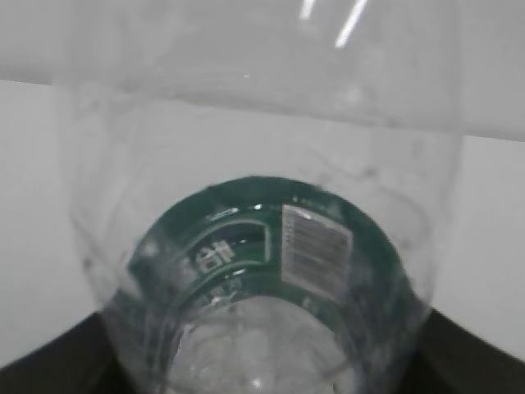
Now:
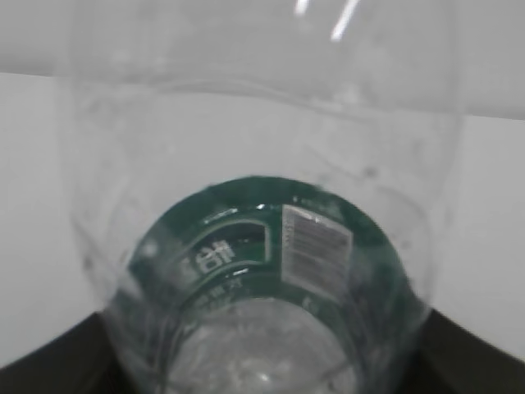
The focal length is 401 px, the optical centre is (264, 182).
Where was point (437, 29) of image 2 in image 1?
[408, 51]
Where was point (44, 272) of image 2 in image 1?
[36, 275]
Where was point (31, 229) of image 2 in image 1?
[23, 234]
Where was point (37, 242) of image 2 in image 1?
[29, 246]
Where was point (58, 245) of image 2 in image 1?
[49, 249]
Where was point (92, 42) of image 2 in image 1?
[81, 50]
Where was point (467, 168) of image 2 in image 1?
[428, 183]
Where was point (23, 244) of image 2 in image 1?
[16, 248]
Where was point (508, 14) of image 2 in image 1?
[473, 39]
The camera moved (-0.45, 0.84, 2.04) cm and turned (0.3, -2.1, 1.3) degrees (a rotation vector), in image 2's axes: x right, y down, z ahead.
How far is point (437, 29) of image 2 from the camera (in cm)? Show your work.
Match in image 1: (408, 51)
Lens distortion: small
With the camera's turn undone = (408, 51) rotated by (-0.3, 2.1, -1.3) degrees = (422, 48)
Disparity in y = 48 - 29 = 19 px
Pixels from centre = 48 - 182 = -134 px
Depth = (focal length × move down - pixels from centre × move ahead) / disparity = (401 × 0.84 - (-134) × 2.04) / 19 = (336.84 - (-273.36)) / 19 = 610.2 / 19 = 32.1 cm
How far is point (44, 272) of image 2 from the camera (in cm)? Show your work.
Match in image 1: (36, 275)
Lens distortion: small
With the camera's turn undone = (36, 275) rotated by (-0.3, 2.1, -1.3) degrees = (57, 280)
Disparity in x = 57 - 44 = 13 px
Pixels from centre = 57 - 264 = -207 px
Depth = (focal length × move right - pixels from centre × move ahead) / disparity = (401 × (-0.45) - (-207) × 2.04) / 13 = (-180.45 - (-422.28)) / 13 = 241.83 / 13 = 18.6 cm
